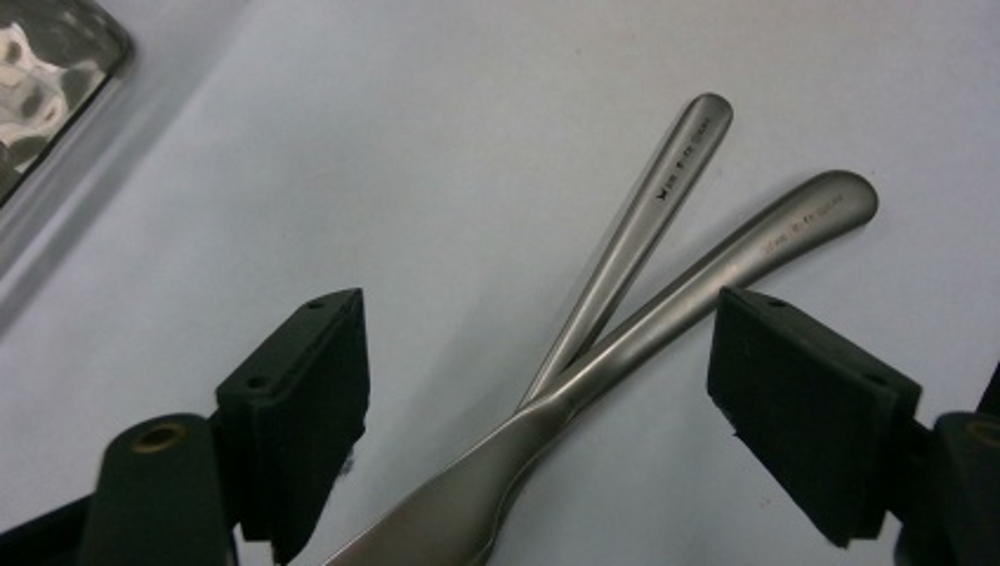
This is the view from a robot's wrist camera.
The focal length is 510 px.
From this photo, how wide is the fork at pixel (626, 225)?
1.1 centimetres

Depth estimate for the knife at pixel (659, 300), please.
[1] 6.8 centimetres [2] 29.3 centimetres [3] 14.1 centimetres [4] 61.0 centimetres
[3] 14.1 centimetres

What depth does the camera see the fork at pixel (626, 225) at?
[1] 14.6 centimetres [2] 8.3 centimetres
[1] 14.6 centimetres

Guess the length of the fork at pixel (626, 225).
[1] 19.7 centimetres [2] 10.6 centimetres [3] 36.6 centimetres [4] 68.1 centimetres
[2] 10.6 centimetres

